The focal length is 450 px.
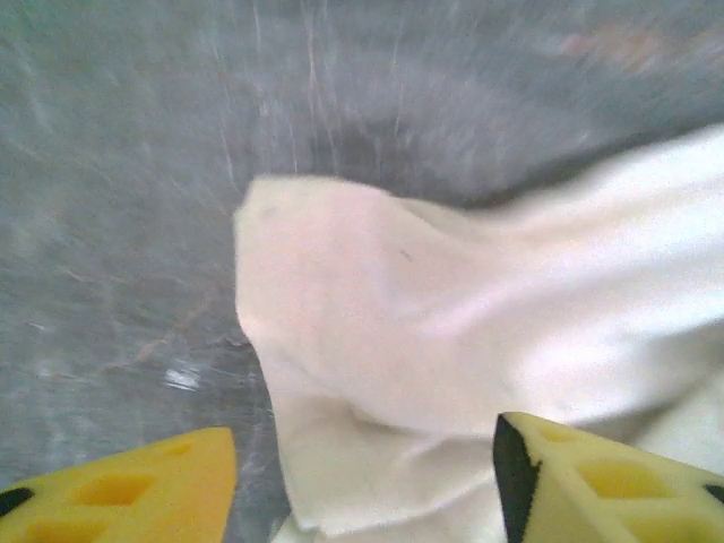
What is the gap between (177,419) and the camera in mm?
138

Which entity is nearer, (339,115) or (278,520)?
(339,115)

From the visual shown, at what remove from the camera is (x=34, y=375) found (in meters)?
0.135

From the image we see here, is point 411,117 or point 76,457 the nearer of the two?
point 411,117

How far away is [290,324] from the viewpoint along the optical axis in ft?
0.398

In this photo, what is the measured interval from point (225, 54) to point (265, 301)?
65 millimetres

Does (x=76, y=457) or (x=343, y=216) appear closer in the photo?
(x=343, y=216)

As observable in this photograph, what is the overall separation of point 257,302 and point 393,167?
2.03 inches

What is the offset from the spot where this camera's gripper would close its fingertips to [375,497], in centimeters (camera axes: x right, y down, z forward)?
(0.3, 2.0, 1.5)

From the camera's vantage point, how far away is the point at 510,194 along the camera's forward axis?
0.120m

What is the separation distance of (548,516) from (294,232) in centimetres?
8.4

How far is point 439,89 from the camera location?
115 millimetres

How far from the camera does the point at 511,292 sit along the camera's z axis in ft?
0.387

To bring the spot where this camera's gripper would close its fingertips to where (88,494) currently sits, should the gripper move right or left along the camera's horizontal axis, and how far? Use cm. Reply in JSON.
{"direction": "left", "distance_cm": 4.3}

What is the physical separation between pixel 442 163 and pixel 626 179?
48 mm

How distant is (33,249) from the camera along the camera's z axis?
0.126 m

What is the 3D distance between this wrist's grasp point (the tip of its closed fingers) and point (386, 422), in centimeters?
3.2

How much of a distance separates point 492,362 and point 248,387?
0.072m

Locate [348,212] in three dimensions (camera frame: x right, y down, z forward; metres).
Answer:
(-0.002, -0.016, 0.118)

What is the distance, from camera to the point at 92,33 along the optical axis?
0.112 m

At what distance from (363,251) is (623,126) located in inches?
2.99

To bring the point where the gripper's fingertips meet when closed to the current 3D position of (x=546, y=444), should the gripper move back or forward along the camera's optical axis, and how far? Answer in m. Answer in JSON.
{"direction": "back", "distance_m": 0.017}

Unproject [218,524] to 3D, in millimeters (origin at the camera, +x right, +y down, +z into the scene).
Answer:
(-27, 49, 86)

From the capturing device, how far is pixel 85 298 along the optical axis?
0.423 ft

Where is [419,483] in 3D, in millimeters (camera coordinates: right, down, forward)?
(16, 53, 111)
